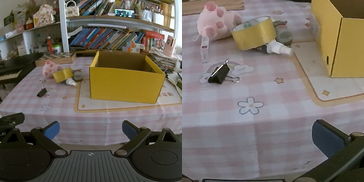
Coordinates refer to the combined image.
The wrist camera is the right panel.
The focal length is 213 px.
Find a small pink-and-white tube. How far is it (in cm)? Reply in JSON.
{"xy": [204, 51], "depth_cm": 41.6}
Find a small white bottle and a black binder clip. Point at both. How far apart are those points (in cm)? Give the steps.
Small white bottle: pixel (279, 50), depth ≈ 41.2 cm
Black binder clip: pixel (220, 74), depth ≈ 36.8 cm
Gap in the image plane ≈ 12.0 cm
Depth gap = 41.2 - 36.8 = 4.4 cm
Straight-line distance = √(gap in the image plane² + depth gap²) = √(12.0² + 4.4²) = 12.8 cm
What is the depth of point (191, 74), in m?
0.40
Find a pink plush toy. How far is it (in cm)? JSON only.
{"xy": [217, 21], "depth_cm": 45.7}
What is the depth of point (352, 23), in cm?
29.1
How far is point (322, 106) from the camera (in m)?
0.31
